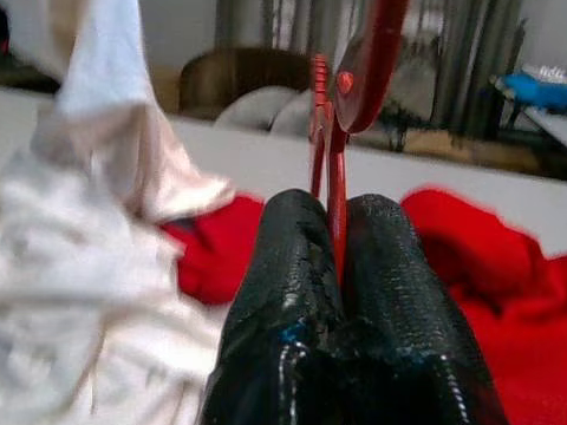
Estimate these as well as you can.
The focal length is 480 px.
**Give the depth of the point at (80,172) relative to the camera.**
16 inches.

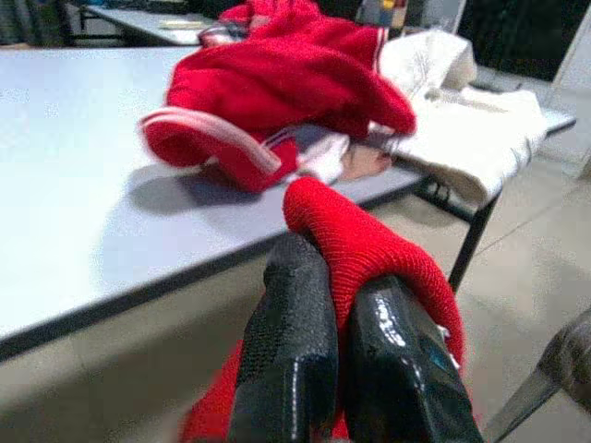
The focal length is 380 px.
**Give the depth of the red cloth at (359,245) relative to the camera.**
3 inches.

